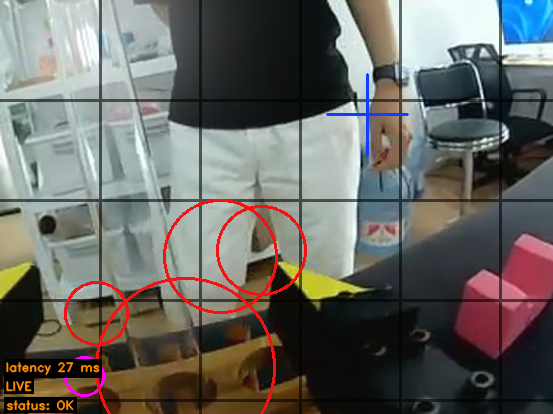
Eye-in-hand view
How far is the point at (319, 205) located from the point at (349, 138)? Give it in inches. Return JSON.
{"value_in": 5.3}

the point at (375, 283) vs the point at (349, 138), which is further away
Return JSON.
{"value": "point at (349, 138)"}

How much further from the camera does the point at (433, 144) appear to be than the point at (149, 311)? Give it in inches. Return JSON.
{"value_in": 51.6}

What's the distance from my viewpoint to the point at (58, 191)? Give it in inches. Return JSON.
{"value_in": 46.5}

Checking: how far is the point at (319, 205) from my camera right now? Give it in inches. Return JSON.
{"value_in": 28.0}

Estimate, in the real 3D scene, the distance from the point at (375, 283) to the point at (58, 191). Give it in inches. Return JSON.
{"value_in": 49.1}

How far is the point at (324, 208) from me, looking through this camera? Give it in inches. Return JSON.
{"value_in": 28.3}

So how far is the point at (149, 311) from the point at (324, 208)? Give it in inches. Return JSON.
{"value_in": 25.0}

